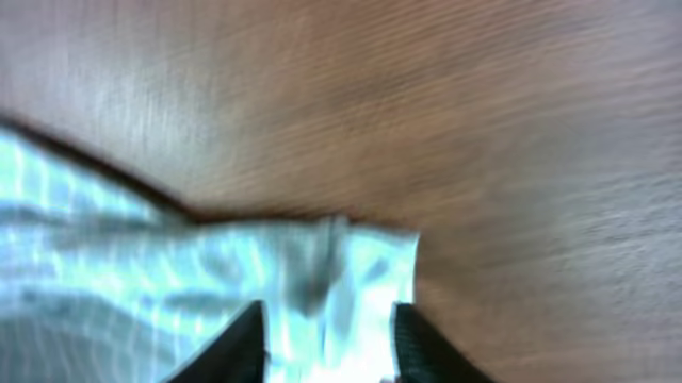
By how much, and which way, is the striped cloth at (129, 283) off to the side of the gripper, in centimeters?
Approximately 8.9 cm to the left.

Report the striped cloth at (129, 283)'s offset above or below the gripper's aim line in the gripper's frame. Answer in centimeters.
Move the gripper 2.6 cm down.

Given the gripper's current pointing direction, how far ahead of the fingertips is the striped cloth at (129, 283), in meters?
About 0.044 m, forward only.

